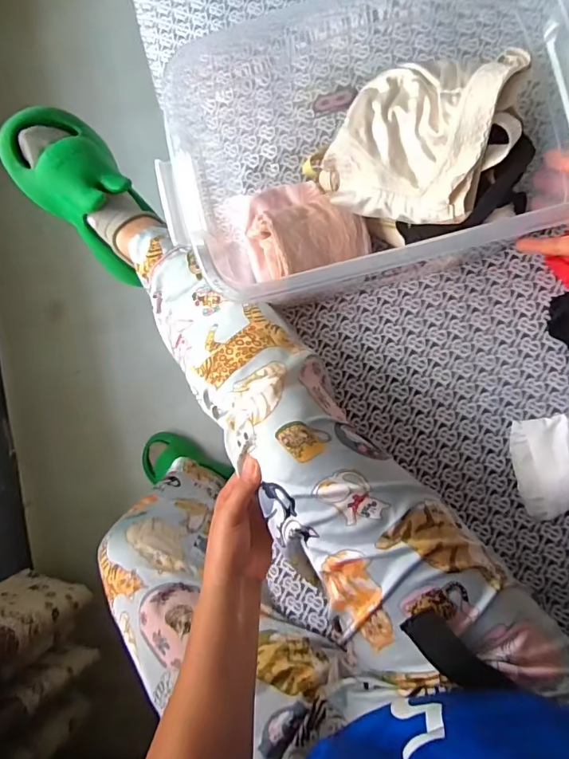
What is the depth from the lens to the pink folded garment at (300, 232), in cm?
53.2
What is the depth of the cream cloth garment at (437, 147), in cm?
43.7
